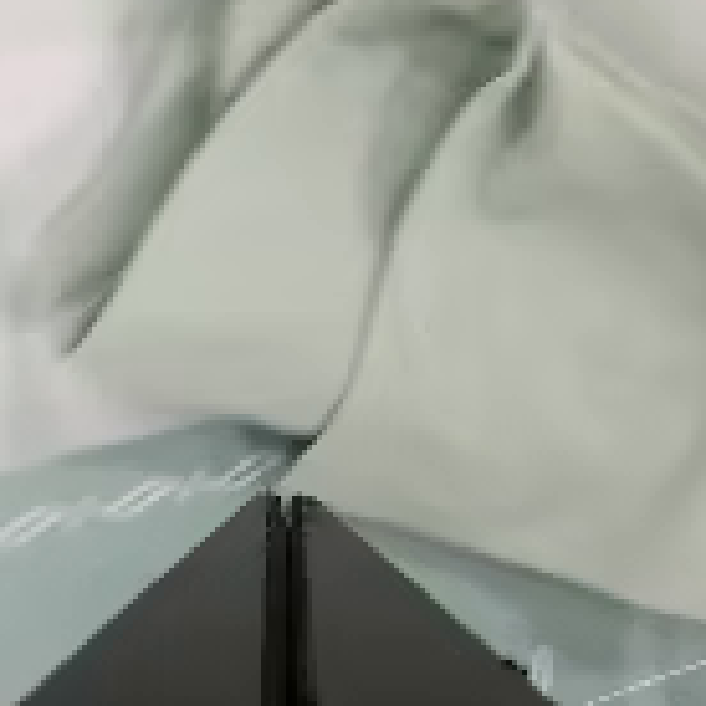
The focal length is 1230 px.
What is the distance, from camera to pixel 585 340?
421 millimetres

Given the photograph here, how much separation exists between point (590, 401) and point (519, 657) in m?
0.091

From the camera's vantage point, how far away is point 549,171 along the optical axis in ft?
1.336

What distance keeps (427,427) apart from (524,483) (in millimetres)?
42

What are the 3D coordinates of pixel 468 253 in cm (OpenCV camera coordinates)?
(3.7, -3.2, 39.9)

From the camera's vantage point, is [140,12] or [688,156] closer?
[140,12]

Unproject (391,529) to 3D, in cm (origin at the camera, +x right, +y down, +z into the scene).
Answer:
(1.2, 5.7, 39.9)

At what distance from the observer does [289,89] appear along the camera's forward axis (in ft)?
1.207

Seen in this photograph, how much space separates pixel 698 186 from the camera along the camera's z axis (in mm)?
431

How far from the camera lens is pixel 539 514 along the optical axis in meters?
0.420

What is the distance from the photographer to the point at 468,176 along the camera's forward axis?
39.6cm

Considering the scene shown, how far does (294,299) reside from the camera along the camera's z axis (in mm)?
377

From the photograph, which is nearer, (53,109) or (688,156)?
(53,109)

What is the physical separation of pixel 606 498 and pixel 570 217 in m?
0.099

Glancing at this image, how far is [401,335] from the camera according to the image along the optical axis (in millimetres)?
393

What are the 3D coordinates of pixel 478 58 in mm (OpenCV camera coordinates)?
(40, -94, 392)

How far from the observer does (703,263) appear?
0.436 m

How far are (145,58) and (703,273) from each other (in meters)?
0.210

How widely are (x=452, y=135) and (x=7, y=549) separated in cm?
18.6

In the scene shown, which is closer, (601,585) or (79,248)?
(79,248)

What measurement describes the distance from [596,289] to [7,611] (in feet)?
0.711
